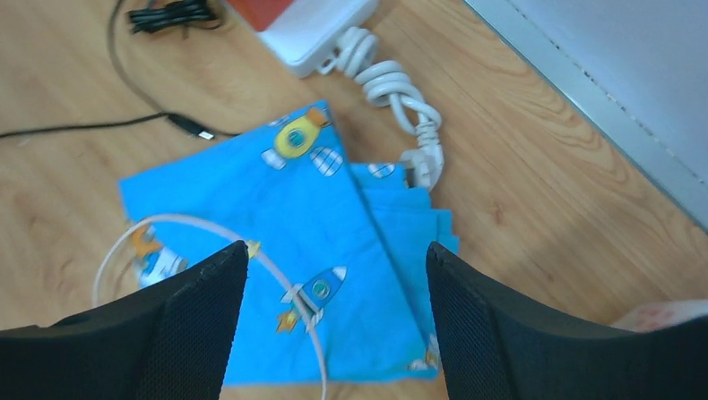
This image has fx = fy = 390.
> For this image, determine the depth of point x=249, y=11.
22.1 cm
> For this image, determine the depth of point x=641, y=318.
23.4 cm
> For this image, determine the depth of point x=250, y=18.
22.9 cm
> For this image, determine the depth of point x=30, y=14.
28.1 cm
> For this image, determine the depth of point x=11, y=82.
28.1 cm
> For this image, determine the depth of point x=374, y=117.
27.1 cm
